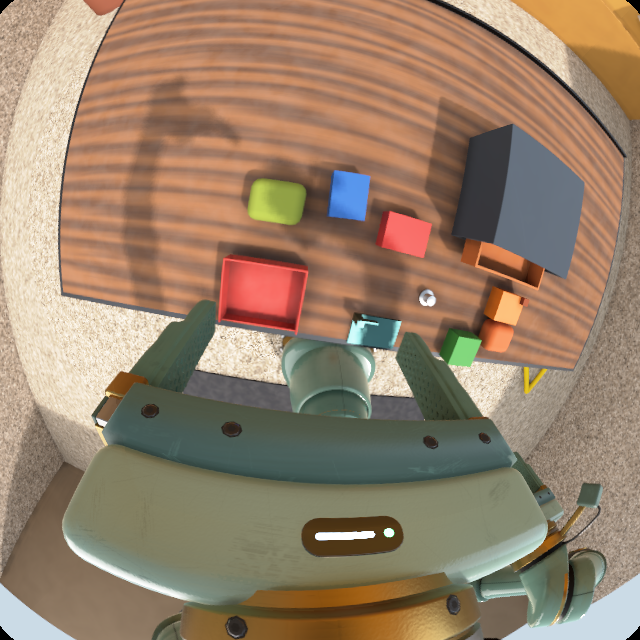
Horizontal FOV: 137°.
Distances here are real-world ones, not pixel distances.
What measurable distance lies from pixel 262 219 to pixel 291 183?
8.2 centimetres

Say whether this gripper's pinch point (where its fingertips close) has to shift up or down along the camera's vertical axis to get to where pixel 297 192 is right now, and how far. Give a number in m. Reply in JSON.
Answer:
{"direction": "up", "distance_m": 0.225}

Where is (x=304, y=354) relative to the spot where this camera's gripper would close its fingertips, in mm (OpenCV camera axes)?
(-65, 150, 1053)

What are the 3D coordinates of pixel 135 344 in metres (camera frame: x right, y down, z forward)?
(-1.174, 0.156, 1.414)

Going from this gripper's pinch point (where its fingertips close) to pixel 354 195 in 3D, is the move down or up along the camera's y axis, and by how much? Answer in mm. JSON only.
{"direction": "up", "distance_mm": 228}

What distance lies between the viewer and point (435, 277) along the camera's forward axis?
1.808 feet

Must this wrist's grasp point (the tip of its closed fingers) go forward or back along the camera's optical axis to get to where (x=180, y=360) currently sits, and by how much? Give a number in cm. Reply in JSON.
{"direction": "back", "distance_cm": 5.7}

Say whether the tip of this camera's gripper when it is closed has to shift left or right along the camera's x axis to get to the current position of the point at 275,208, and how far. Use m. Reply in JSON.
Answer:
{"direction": "left", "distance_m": 0.072}

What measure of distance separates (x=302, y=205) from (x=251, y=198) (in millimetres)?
91

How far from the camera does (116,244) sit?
1.536 ft

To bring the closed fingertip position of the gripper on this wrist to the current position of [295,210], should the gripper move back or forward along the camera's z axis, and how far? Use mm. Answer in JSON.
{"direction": "forward", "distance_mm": 281}

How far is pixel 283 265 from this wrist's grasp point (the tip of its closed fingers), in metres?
0.35

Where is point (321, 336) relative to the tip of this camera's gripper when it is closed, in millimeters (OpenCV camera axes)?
(8, 29, 433)

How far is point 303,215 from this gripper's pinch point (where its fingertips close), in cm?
39.5

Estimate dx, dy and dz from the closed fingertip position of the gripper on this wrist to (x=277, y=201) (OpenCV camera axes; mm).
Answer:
(-68, -210, 272)

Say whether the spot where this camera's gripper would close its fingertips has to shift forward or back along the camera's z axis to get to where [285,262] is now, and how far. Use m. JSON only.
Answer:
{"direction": "forward", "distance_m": 0.365}

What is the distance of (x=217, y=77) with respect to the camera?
356mm

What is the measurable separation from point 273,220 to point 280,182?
0.07m

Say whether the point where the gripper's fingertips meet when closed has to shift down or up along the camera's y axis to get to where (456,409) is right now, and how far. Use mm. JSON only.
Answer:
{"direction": "down", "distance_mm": 30}

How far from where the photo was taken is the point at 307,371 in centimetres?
107.5
